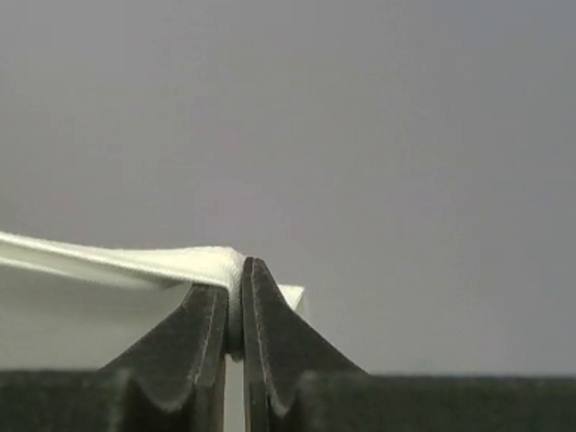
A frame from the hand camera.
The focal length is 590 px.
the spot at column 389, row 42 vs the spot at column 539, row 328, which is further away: Looks like the spot at column 539, row 328.
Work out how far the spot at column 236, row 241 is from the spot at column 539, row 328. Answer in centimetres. Best guess: 35.5 cm.
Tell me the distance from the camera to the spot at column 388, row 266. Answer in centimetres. 65.3 cm.
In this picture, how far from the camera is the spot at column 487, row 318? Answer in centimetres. Estimated at 68.3 cm.
